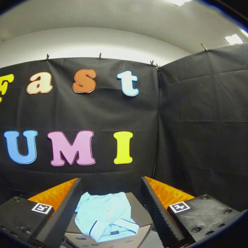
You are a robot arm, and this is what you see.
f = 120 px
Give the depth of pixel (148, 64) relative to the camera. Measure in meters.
1.233 m
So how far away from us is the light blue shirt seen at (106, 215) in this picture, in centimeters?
33.1 cm
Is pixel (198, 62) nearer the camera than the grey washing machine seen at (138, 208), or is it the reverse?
The grey washing machine seen at (138, 208)
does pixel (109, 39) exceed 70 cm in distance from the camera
Yes
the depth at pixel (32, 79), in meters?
0.778 m
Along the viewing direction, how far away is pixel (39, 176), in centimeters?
69.7 cm
